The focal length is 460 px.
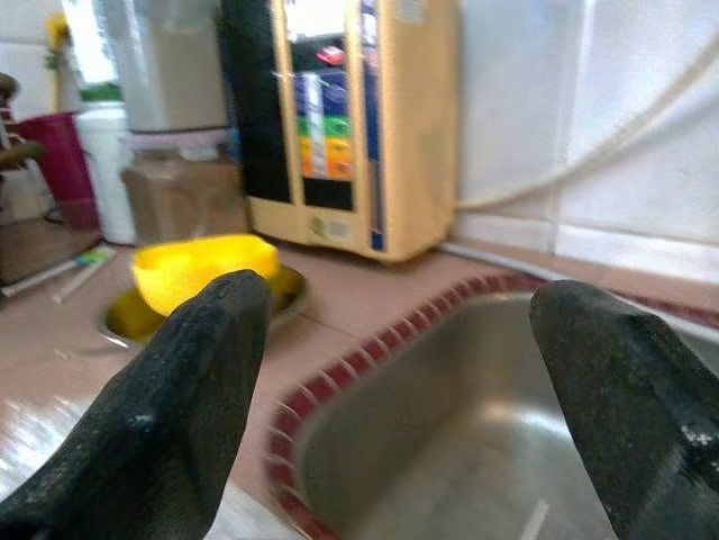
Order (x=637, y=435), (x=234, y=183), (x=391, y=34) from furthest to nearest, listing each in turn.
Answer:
(x=234, y=183)
(x=391, y=34)
(x=637, y=435)

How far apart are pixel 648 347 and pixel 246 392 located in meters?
0.069

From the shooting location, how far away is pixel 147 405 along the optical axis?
0.057 m

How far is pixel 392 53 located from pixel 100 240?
46.7 cm

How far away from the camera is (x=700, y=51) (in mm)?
364

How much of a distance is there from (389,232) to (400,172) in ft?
0.184

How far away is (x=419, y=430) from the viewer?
0.391 metres

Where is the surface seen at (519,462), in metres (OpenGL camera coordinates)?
(0.149, -0.181, -0.412)

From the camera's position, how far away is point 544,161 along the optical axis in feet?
1.530

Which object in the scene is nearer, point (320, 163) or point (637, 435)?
point (637, 435)

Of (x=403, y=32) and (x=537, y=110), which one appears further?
(x=537, y=110)

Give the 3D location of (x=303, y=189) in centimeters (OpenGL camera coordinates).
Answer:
(-5.6, 7.9, -46.8)

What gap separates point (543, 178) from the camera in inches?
18.55

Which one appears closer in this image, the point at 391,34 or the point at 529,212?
the point at 391,34

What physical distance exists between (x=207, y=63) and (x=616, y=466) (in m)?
0.527

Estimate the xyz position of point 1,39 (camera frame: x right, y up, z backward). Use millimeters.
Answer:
(-537, 342, -680)

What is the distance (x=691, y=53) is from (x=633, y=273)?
0.632ft

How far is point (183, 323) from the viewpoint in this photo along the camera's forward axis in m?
0.072

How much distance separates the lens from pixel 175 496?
0.199ft

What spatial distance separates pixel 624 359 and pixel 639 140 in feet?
1.383

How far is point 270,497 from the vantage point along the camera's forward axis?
20.7cm

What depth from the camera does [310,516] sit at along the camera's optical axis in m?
0.197

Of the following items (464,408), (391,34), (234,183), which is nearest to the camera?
(391,34)
